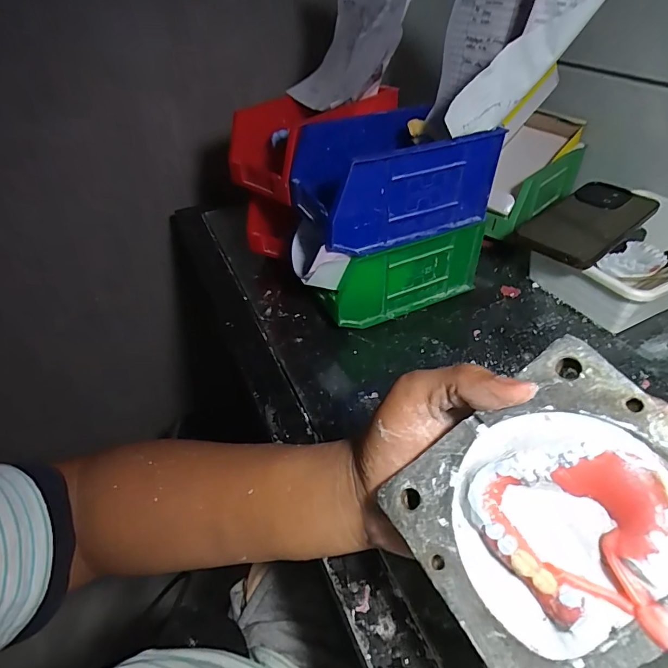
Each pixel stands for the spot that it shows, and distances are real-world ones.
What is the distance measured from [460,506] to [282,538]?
11.9 centimetres

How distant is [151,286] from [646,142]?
30.91 inches

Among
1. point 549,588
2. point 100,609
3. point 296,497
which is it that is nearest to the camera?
point 549,588

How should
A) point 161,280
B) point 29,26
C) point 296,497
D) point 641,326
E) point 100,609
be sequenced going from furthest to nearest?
point 100,609 > point 161,280 > point 29,26 > point 641,326 > point 296,497

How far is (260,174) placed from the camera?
43.7 cm

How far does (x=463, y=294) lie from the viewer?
0.470 m

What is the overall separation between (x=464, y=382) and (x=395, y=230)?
0.208 m

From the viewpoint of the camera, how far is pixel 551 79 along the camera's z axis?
0.470 m

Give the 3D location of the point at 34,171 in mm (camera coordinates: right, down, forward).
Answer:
(-488, -265, 705)

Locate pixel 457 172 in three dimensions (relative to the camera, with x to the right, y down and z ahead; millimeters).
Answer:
(106, -139, 372)

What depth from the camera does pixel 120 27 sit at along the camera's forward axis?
1.609 feet

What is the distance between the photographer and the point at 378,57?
0.406m

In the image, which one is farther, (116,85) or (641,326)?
(116,85)

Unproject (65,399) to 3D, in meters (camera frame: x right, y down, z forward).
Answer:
(-0.547, 0.133, 0.881)

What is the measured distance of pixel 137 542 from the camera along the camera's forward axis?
0.992 feet

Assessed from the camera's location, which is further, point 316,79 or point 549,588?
point 316,79

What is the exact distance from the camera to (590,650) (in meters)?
0.169

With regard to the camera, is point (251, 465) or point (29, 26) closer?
point (251, 465)

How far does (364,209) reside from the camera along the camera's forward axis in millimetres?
357

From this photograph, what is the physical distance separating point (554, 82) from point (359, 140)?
0.252m

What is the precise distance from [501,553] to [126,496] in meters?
0.249

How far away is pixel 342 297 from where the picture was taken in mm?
407

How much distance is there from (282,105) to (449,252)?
230mm
